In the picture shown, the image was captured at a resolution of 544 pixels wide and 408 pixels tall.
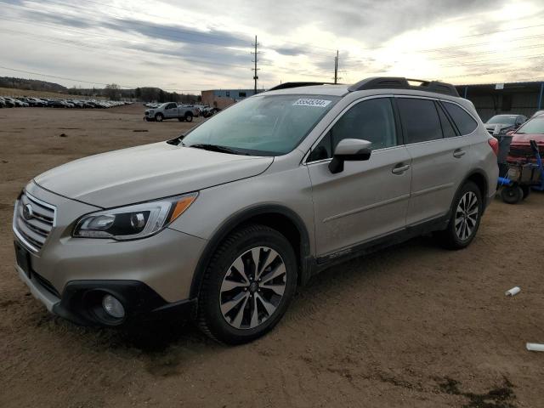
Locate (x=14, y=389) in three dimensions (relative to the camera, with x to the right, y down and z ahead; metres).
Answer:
(-1.47, 1.06, 2.48)

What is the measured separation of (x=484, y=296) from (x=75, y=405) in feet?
10.7

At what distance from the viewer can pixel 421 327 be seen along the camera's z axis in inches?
128

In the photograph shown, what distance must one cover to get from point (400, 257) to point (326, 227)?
177 centimetres

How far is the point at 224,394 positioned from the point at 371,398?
2.74 ft

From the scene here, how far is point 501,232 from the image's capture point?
5.76 m

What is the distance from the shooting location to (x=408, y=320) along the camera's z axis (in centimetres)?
335

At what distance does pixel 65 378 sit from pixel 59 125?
29.0 metres

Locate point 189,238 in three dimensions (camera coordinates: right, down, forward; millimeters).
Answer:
(-472, 198, 2510)

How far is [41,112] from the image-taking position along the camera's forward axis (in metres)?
52.1

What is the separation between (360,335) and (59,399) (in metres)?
1.95

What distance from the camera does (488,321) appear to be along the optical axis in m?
3.36

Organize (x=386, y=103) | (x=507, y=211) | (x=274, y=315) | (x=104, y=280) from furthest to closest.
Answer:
(x=507, y=211)
(x=386, y=103)
(x=274, y=315)
(x=104, y=280)

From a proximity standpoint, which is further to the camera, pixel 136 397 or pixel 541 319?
pixel 541 319

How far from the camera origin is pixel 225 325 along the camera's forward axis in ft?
9.18

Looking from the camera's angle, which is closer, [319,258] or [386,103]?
[319,258]

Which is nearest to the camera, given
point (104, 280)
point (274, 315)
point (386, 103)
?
point (104, 280)

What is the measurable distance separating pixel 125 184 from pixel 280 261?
1.15 m

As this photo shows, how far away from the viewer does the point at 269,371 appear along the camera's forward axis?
2.70 meters

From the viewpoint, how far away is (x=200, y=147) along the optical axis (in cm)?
360

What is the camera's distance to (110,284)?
2395 mm

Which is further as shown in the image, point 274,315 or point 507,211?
point 507,211

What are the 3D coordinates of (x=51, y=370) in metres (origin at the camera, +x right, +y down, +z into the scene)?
(-1.35, 1.01, 2.66)
